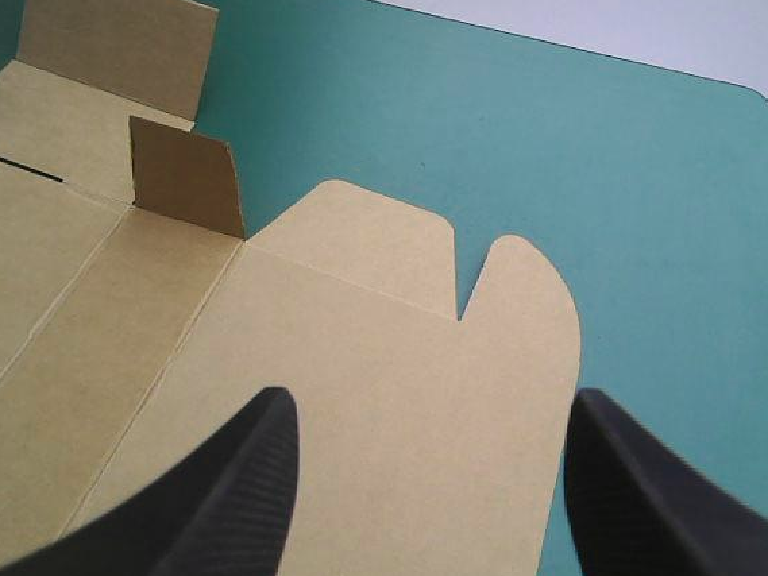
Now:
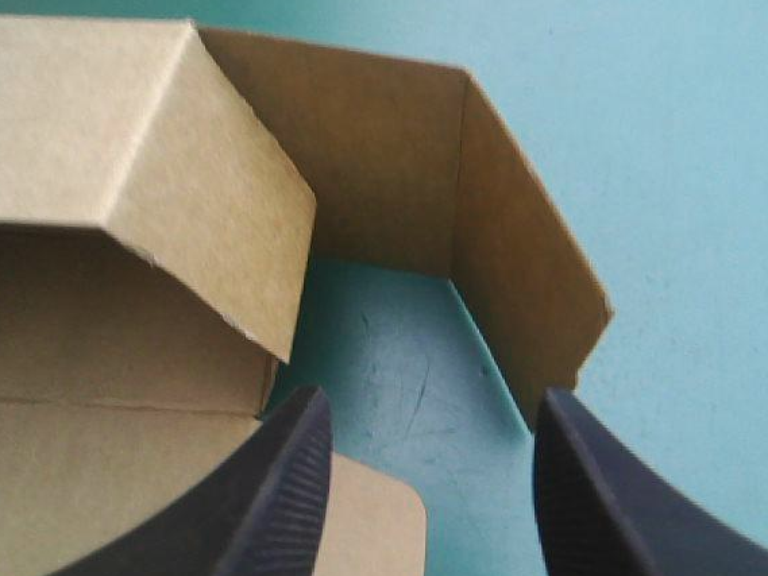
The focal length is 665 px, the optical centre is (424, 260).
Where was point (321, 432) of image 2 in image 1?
on the gripper
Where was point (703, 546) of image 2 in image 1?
on the gripper
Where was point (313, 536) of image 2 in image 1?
on the gripper
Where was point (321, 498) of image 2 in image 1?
on the gripper
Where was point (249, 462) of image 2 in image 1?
on the gripper
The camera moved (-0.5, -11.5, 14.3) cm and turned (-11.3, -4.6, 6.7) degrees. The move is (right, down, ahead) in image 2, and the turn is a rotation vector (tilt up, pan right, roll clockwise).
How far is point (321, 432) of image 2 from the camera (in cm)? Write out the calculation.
Match in image 1: it moves with the camera, so can't triangulate
Depth ≈ 11.0 cm
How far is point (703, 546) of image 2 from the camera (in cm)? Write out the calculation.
Match in image 1: it moves with the camera, so can't triangulate
Depth ≈ 7.3 cm
